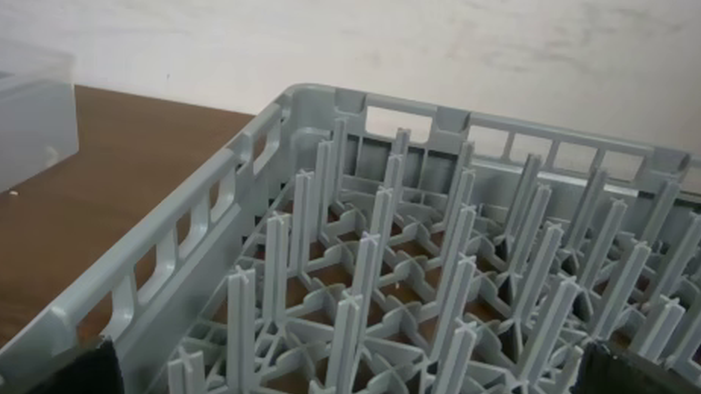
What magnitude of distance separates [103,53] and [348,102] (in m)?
0.420

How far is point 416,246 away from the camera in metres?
0.382

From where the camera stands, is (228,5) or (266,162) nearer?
(266,162)

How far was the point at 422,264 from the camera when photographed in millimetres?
355

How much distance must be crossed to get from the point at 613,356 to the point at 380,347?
21.3 cm

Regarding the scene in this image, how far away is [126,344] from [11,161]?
0.961 ft

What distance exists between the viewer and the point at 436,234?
395mm

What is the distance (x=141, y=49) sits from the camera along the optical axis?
0.624 m

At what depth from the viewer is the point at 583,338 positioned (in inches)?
12.22

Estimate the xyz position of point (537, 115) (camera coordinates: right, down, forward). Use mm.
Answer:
(207, -90, 540)

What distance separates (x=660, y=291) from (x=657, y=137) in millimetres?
236

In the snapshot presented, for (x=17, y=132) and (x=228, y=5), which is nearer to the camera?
(x=17, y=132)

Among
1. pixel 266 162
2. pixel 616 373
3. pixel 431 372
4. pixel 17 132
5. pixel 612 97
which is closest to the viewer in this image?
pixel 616 373

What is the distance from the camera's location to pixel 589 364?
9.3 cm

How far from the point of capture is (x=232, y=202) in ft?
0.989

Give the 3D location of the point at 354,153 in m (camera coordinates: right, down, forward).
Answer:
(0.003, -0.037, 0.420)

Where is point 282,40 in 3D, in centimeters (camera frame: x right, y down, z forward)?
(-7.9, -18.5, 57.3)

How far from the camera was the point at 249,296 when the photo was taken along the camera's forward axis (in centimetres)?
24.2

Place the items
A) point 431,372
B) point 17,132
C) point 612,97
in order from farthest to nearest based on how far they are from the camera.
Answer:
point 612,97
point 17,132
point 431,372

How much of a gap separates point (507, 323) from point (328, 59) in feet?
1.227

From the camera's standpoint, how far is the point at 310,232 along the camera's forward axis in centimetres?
35.7

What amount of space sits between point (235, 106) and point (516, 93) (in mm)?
341

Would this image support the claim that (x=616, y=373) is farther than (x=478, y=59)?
No
